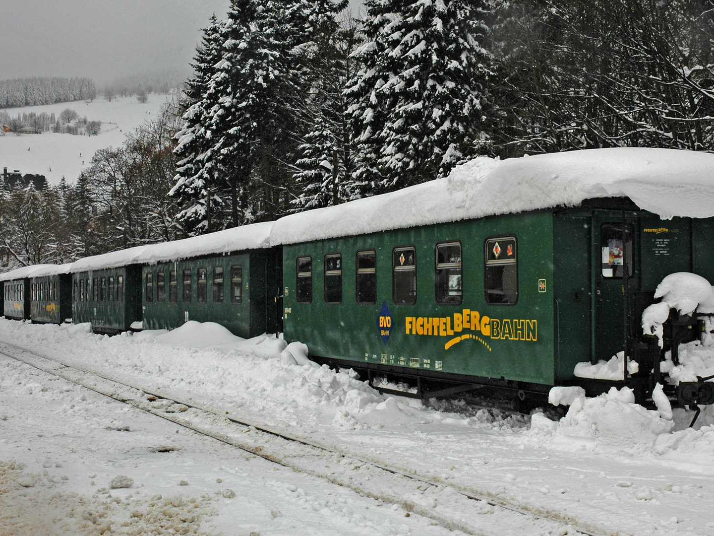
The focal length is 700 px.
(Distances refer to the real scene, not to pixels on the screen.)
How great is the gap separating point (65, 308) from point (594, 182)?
1169 inches

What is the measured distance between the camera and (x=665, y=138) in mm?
17777

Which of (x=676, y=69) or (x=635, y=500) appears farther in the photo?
(x=676, y=69)

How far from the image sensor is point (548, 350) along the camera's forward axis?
794 centimetres

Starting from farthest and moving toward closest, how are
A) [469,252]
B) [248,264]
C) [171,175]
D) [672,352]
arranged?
[171,175] > [248,264] > [469,252] > [672,352]

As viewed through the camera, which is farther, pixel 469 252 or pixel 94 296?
pixel 94 296

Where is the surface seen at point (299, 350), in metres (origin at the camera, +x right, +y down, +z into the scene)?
(-1.08, 1.54, 13.22)

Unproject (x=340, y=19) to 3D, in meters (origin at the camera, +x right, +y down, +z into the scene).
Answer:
(-0.75, -11.64, 32.94)

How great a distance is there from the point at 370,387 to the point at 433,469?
5075mm

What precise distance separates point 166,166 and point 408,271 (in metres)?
39.2

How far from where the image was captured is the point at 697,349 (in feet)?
24.6

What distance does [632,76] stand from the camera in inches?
726

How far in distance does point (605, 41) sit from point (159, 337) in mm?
13921

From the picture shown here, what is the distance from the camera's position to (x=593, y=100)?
64.1 feet

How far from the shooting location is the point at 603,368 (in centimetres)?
782

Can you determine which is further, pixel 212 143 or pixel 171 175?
pixel 171 175

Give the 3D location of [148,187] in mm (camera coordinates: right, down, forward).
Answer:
(-13518, -5210, 46069)

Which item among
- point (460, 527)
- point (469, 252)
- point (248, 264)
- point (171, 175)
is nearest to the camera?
point (460, 527)

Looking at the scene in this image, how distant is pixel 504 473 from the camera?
20.4ft

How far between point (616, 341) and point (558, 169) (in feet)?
7.09

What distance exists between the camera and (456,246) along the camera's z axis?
9.44 metres

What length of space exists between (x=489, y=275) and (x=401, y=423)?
219cm

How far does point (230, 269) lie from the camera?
16924mm
